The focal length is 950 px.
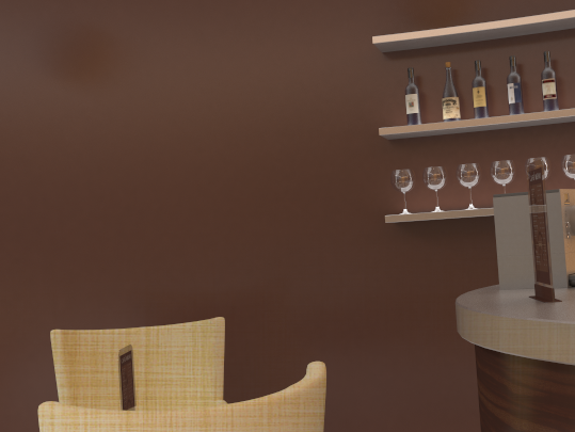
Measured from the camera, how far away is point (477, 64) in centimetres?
451

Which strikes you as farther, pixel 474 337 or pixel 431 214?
pixel 431 214

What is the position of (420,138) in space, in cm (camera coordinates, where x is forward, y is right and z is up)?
(473, 67, 39)

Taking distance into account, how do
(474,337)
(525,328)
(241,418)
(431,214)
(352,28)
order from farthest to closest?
1. (352,28)
2. (431,214)
3. (474,337)
4. (525,328)
5. (241,418)

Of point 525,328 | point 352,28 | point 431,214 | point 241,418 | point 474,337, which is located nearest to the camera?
point 241,418

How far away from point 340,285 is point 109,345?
1.26 m

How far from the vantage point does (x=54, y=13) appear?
16.4ft

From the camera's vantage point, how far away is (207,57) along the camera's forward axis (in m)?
4.94

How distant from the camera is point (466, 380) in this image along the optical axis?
466cm

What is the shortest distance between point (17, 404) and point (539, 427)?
3.28 meters

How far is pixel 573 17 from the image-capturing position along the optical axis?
4.23 metres

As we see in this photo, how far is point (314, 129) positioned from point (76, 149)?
4.10 ft

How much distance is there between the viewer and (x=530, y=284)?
329 centimetres

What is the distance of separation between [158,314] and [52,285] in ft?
1.87

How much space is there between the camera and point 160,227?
16.2 ft

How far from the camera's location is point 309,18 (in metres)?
4.87

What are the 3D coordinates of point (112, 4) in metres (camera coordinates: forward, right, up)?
(4.98, -0.92, 1.11)

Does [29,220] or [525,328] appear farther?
[29,220]

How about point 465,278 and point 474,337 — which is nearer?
point 474,337

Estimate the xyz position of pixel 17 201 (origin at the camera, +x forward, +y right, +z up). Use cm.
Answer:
(496, -140, 8)

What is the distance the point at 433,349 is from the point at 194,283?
1269 millimetres

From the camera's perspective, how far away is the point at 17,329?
4942mm

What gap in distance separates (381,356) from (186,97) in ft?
5.49
